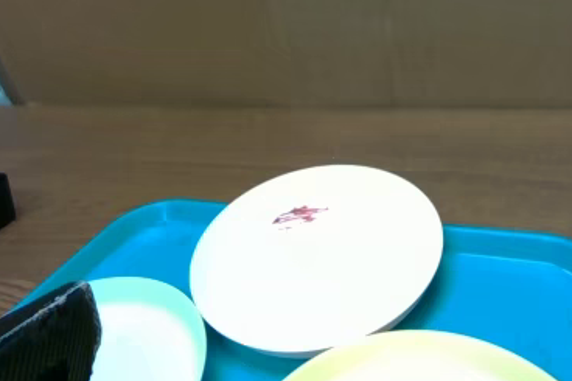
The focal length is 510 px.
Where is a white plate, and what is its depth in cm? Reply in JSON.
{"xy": [316, 255], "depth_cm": 39.6}
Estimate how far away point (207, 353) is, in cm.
32.7
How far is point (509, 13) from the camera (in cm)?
55.5
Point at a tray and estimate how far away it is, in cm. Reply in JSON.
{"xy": [526, 266], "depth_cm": 35.9}
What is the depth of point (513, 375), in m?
0.26
